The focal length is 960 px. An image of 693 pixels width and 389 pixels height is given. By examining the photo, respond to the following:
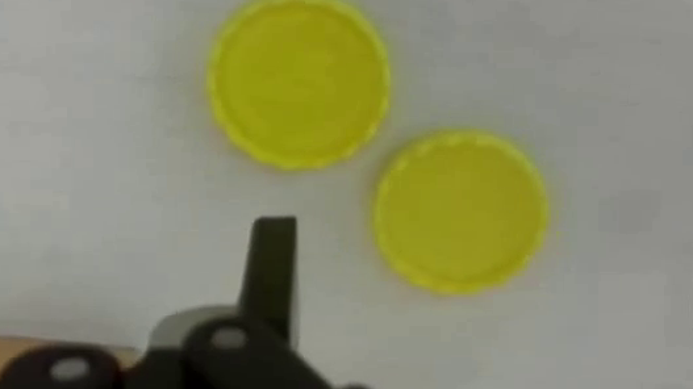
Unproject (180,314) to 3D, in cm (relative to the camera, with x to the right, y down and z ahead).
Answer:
(-3.1, 2.3, 18.3)

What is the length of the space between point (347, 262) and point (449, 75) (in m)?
0.041

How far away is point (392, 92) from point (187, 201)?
0.043m

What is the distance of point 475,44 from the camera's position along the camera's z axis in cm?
16.3

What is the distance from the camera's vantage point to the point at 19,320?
18.9 cm

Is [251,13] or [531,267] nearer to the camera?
[251,13]

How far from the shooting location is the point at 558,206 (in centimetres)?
17.7

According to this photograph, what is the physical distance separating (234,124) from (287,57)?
0.015 meters

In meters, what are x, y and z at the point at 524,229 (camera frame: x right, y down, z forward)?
(0.032, 0.006, 0.175)

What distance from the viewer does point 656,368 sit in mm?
193

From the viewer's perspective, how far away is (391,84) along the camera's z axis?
16.7 cm

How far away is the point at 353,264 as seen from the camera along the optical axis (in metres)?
0.183

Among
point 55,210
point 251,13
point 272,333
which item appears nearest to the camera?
point 272,333

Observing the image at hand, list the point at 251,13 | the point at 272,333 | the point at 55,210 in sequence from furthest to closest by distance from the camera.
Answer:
the point at 55,210 > the point at 251,13 > the point at 272,333

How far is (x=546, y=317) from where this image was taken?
0.617 ft

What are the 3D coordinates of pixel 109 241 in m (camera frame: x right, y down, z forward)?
(-0.045, 0.009, 0.181)

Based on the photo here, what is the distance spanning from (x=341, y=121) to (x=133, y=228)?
4.6cm

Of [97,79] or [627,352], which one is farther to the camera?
[627,352]

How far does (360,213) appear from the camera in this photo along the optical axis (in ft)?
0.586

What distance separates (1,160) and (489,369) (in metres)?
0.102

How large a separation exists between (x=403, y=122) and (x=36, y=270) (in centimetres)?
7.6

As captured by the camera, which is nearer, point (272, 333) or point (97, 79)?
point (272, 333)

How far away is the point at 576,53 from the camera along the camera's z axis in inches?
6.46
